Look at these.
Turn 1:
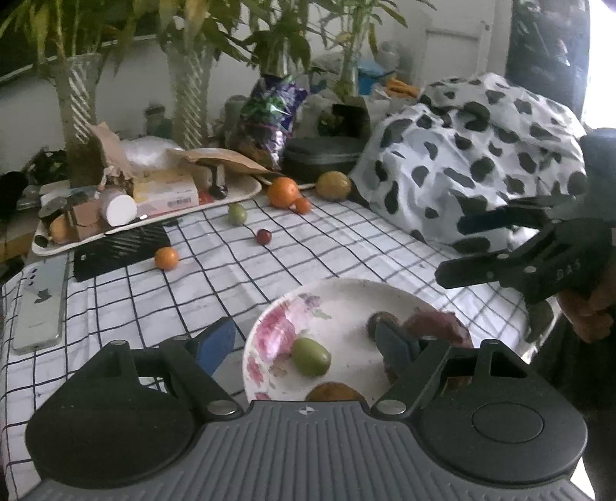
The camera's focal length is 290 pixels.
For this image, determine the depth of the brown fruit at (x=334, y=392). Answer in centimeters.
17.9 cm
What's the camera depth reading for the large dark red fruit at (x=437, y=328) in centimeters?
18.9 cm
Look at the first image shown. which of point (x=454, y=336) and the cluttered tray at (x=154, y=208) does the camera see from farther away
the cluttered tray at (x=154, y=208)
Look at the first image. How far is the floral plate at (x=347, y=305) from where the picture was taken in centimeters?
29.1 cm
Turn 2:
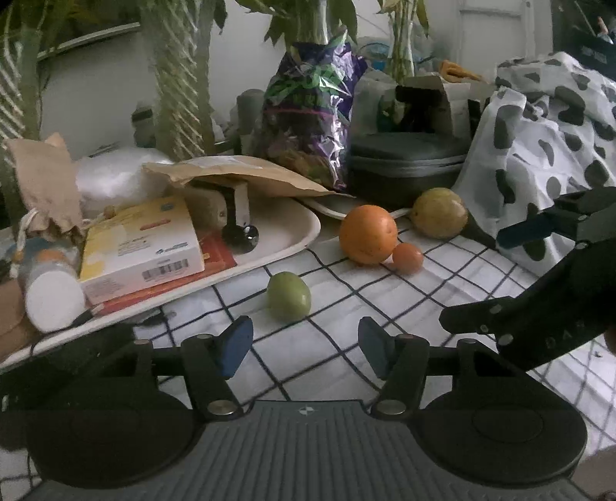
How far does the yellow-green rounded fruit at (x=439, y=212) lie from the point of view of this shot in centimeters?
26.6 cm
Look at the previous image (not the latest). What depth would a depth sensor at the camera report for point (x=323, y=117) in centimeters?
66.6 cm
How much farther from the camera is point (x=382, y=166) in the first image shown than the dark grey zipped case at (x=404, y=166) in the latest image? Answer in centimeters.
22.0 cm
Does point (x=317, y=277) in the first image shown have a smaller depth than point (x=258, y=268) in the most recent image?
no
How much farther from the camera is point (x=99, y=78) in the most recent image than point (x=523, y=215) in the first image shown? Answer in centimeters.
31.9 cm
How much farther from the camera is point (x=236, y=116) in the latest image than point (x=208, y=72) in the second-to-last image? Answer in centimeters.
17.2 cm
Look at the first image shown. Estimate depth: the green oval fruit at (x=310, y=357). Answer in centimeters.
22.0 cm
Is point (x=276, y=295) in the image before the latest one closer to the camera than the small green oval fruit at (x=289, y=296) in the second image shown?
no
